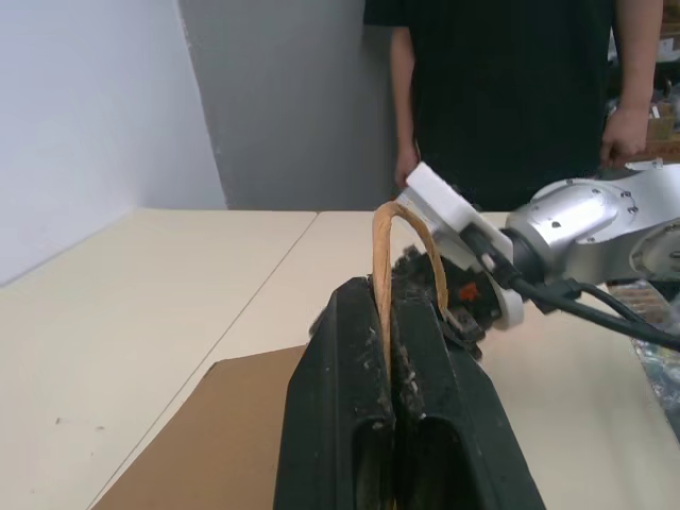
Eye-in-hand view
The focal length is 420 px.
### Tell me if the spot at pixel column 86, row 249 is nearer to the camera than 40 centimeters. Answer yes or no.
no

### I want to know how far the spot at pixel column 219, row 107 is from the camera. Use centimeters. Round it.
95 centimeters

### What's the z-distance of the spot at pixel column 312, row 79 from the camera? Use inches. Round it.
36 inches

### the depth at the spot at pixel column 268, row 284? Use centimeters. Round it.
53 centimeters

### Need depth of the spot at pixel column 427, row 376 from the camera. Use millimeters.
61 millimeters

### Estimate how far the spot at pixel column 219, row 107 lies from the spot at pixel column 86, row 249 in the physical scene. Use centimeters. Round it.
44 centimeters

